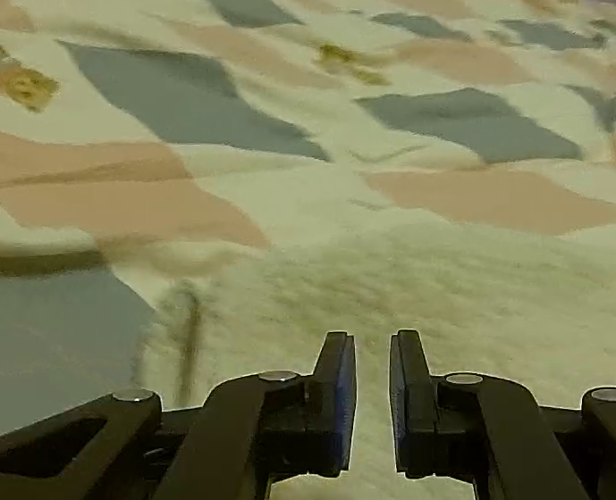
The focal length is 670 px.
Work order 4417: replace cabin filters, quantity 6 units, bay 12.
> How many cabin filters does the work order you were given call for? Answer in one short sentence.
The work order calls for 6 units.
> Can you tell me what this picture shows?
Two black gripper jaws are seen above a fuzzy cream-coloured cloth lying on a bedspread-like fabric with a printed pattern in pink, grey and cream.
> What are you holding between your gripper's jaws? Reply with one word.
Nothing
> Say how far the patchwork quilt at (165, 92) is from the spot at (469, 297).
approximately 11.5 inches
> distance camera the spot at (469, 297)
approximately 9.5 inches
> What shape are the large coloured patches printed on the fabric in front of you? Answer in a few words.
Diamond shapes
